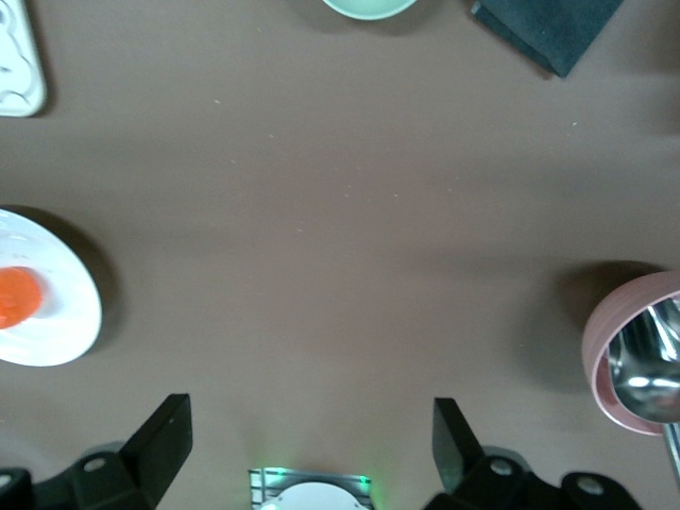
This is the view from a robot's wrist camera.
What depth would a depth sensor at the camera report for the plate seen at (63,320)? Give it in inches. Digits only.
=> 21.5
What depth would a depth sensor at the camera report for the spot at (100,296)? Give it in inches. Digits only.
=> 21.3
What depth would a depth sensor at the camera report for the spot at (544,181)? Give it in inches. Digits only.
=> 17.7
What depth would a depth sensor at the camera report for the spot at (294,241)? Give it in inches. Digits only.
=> 19.4
